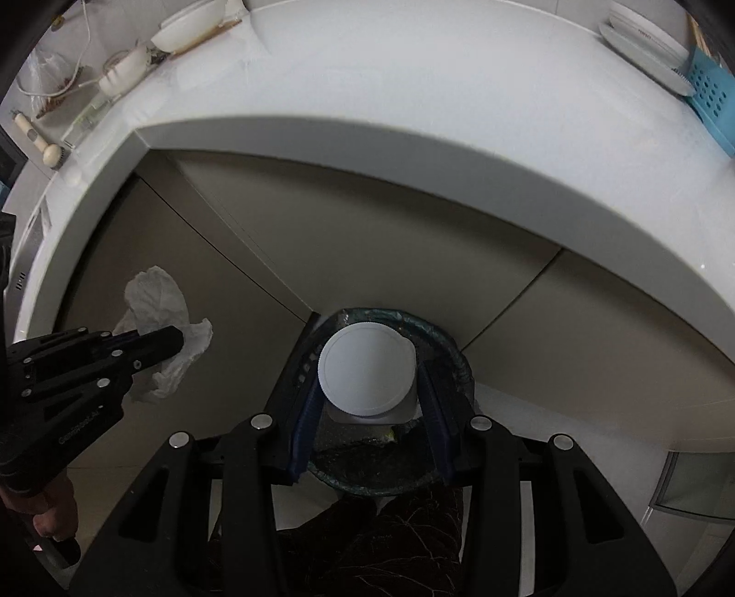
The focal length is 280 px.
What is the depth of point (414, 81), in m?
0.12
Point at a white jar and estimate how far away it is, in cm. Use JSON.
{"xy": [364, 376], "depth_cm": 10.1}
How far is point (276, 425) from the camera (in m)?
0.07
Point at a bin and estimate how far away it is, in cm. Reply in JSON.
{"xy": [440, 331], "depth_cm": 39.0}
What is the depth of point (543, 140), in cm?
9.5
